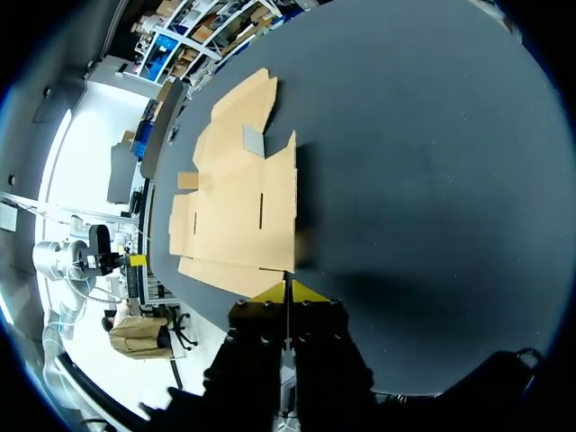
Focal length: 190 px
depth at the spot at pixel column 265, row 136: 251 mm.
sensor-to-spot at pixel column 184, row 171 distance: 446 mm.
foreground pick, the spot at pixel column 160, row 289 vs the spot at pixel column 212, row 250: The spot at pixel column 212, row 250.
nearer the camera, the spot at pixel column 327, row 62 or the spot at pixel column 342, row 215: The spot at pixel column 342, row 215.
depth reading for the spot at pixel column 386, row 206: 143 mm.
